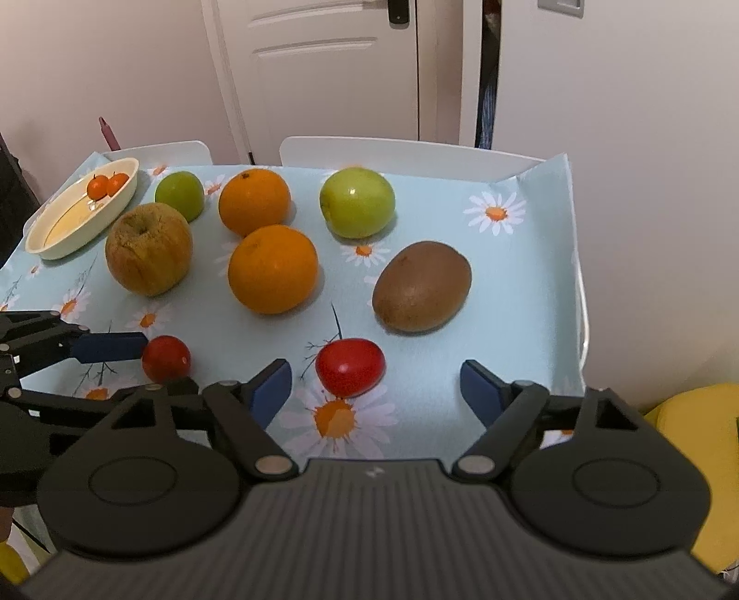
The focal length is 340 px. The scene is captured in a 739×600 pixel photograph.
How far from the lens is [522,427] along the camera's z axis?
0.068 m

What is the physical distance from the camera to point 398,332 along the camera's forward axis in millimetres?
202

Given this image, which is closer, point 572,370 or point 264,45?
point 572,370

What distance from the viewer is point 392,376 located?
0.183m

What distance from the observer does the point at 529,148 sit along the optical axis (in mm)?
326

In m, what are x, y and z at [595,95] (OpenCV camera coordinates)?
(0.223, -0.189, 0.253)

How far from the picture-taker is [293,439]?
162 mm

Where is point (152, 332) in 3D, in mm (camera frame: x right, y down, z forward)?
(-160, 35, 211)

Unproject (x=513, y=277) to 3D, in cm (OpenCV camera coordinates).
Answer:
(9.6, -0.5, 22.1)

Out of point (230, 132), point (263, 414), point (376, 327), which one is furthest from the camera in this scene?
point (230, 132)

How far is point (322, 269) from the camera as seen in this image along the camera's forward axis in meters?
0.244

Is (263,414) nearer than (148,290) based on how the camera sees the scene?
Yes

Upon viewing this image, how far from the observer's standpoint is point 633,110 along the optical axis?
0.244 meters

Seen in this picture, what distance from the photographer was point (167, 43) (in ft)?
2.713

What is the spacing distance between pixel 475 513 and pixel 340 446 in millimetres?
127

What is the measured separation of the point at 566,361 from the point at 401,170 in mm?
226

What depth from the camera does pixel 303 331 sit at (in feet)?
0.682

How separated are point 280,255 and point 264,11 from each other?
124.0 centimetres

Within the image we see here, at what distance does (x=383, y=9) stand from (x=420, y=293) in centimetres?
108.5

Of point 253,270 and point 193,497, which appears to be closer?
point 193,497

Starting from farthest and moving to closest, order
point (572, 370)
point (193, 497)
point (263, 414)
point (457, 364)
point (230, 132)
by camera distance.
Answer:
point (230, 132) → point (457, 364) → point (572, 370) → point (263, 414) → point (193, 497)

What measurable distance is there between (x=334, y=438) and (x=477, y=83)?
334mm

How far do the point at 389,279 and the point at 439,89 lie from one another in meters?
1.050
